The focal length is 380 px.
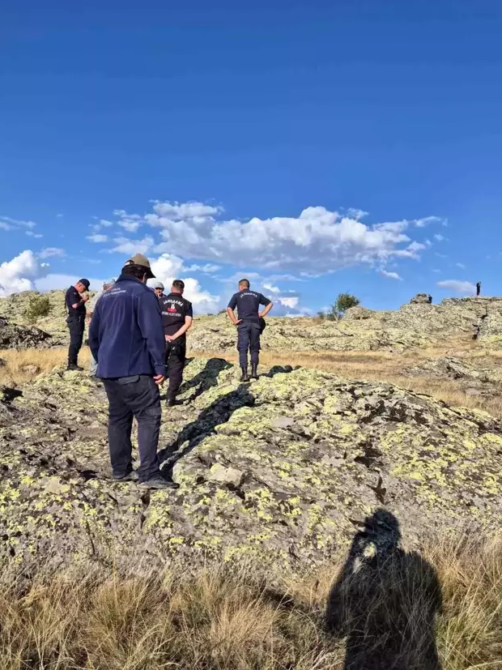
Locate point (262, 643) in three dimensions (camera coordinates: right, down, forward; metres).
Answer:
(0.08, 2.13, 2.65)

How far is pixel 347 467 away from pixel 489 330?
41103 mm

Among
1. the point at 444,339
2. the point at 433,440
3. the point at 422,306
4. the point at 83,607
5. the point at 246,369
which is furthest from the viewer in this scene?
the point at 422,306

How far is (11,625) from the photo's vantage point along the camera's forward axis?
103 inches

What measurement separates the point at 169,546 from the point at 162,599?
23.4 inches

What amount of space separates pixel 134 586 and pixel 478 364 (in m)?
26.3

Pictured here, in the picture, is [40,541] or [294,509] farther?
[294,509]

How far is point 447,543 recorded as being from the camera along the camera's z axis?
4.16 metres

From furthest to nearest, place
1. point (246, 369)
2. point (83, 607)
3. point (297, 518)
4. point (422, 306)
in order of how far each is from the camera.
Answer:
point (422, 306) > point (246, 369) > point (297, 518) > point (83, 607)

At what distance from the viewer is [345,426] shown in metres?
6.44

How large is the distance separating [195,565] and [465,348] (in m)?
35.7

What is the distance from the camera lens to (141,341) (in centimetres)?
483

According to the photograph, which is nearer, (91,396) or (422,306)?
(91,396)

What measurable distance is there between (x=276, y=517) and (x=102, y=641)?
2125 millimetres

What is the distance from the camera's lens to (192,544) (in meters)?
3.77

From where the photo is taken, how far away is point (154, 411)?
4.82 metres

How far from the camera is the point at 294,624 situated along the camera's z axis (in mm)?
2900

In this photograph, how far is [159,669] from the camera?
2353 millimetres

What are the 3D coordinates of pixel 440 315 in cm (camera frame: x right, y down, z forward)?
(2264, -228, 4568)

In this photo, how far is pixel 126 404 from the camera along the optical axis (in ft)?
15.9

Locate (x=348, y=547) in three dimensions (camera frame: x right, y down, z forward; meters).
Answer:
(1.02, 2.23, 4.01)

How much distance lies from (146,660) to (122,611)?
18.9 inches

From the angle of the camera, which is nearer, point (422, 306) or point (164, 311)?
point (164, 311)
